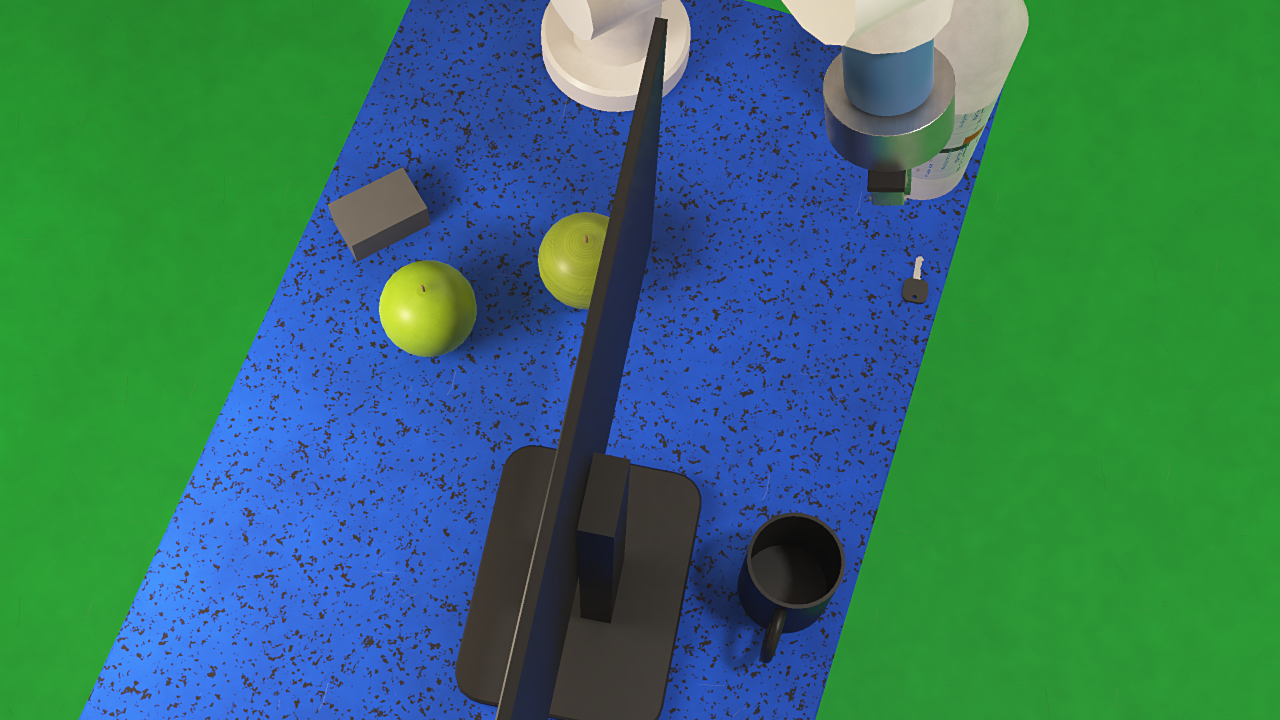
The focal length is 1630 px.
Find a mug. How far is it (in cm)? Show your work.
Position in the image: (789, 575)
Endpoints: (758, 624), (820, 520)
Size in pixels = √((820 - 758)² + (624 - 520)²) = 121 px
Real size ≈ 10.0 cm
Depth = focal length · real size / size in pixels = 1630 · 10.0 / 121 = 134.7 cm
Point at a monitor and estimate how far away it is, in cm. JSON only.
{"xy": [588, 512], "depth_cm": 108.2}
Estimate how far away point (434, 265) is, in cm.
137.6
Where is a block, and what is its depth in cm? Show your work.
Position in the image: (379, 214)
Endpoints: (341, 233), (418, 195)
Size in pixels = √((418 - 341)² + (233 - 195)²) = 86 px
Real size ≈ 7.5 cm
Depth = focal length · real size / size in pixels = 1630 · 7.5 / 86 = 142.2 cm
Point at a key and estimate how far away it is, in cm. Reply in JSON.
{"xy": [915, 286], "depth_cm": 145.0}
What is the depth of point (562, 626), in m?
1.144
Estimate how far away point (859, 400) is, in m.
1.413
